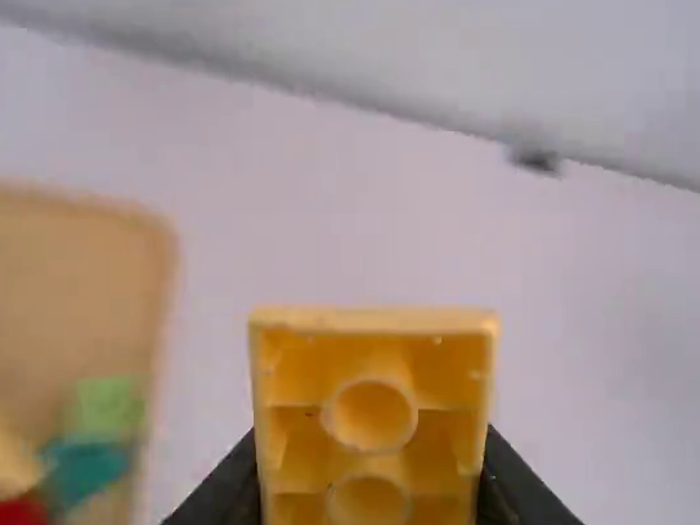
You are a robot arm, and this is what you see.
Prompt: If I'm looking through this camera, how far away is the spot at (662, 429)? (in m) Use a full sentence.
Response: The spot at (662, 429) is at a depth of 0.429 m.

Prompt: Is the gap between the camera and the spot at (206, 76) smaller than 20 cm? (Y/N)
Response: N

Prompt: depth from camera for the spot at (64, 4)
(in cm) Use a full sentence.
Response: The distance between the lens and the spot at (64, 4) is 42.2 cm.

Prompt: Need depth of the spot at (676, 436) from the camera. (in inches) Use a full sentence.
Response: The spot at (676, 436) has a depth from the camera of 17.0 in.

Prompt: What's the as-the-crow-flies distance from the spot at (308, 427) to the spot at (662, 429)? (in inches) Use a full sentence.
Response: Measured point to point, the spot at (308, 427) and the spot at (662, 429) are 18.5 in apart.

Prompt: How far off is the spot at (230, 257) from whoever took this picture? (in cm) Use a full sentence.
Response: The distance from the camera to the spot at (230, 257) is 35.8 cm.

